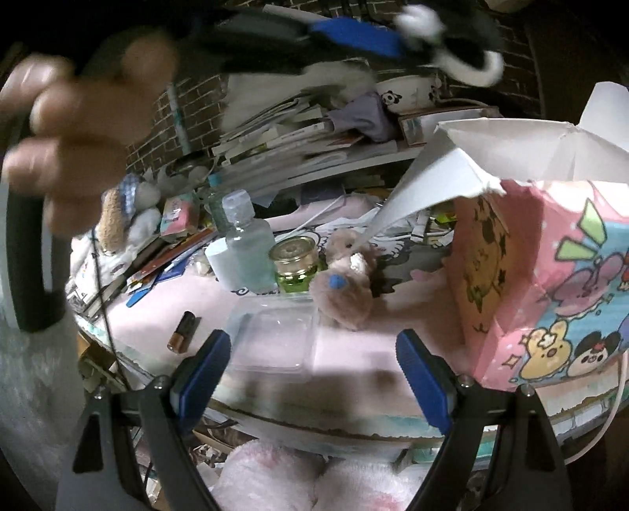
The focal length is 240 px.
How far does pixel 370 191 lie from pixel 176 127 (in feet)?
2.333

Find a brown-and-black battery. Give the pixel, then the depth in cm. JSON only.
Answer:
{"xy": [181, 332], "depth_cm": 20.9}

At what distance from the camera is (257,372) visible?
0.170 metres

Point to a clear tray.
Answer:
(271,338)

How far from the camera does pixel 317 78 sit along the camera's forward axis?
397 mm

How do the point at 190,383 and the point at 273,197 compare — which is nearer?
the point at 190,383

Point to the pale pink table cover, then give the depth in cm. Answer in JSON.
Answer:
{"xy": [157, 315], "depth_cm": 25.9}

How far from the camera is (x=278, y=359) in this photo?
177 millimetres

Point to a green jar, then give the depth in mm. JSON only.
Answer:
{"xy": [293, 261], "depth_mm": 207}

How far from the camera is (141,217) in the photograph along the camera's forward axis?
0.357 m

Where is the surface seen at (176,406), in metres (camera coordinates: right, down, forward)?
(-0.046, 0.047, 0.061)

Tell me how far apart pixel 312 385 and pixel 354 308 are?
0.064m

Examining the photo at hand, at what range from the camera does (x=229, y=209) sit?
0.679 feet

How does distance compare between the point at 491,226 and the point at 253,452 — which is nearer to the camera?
the point at 491,226

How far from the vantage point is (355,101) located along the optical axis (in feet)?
1.131

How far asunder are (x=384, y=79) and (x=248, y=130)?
411mm

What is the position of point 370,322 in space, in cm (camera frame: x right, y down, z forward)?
(4.6, 4.6, 18.9)

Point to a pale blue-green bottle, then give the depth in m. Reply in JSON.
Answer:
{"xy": [247, 252], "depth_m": 0.221}

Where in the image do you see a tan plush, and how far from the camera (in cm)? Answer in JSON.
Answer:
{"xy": [342, 291], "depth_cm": 17.3}

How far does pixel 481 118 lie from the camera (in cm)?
13.1

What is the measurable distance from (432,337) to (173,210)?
468mm

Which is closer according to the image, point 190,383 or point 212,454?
point 190,383

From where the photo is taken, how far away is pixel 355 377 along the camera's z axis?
151 mm
